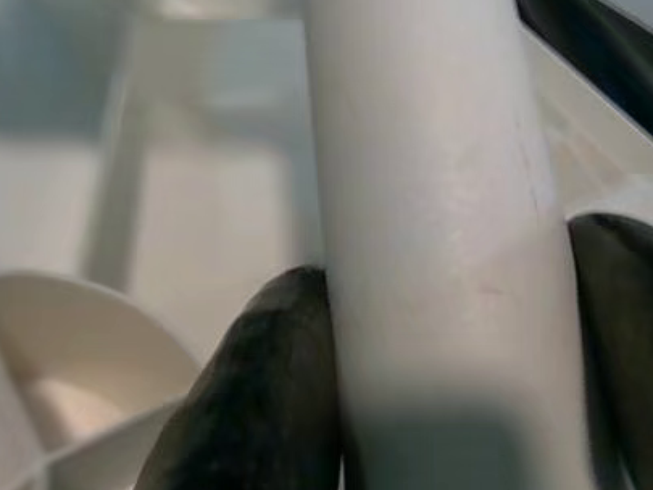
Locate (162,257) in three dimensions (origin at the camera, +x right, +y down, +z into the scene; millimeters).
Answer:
(-41, 3, 171)

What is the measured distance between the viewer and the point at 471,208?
0.080 m

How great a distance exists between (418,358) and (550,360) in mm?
16

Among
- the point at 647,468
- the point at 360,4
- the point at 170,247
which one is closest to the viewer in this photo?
the point at 647,468

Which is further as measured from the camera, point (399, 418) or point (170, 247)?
point (170, 247)

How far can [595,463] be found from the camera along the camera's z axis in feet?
0.240

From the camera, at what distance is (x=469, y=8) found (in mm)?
90

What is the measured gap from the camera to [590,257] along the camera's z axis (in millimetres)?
80

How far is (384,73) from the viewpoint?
0.285 ft

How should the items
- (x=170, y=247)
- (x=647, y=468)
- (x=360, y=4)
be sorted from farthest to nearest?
(x=170, y=247) > (x=360, y=4) > (x=647, y=468)

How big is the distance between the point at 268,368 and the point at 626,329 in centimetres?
3.9

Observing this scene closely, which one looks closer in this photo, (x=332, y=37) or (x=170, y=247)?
(x=332, y=37)

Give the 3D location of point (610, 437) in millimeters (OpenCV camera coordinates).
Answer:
(33, 23, 75)

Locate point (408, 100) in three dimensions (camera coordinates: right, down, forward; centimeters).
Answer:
(1.1, -1.9, 8.5)

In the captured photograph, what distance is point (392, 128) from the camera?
0.085 meters

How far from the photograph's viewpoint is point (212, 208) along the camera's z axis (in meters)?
0.193

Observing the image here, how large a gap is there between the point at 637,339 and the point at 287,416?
1.49 inches

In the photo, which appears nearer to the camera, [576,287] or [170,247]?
[576,287]

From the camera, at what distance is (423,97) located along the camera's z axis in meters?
0.085

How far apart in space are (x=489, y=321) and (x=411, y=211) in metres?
0.016

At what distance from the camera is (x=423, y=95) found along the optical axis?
8.5cm

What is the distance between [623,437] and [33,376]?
0.341 feet
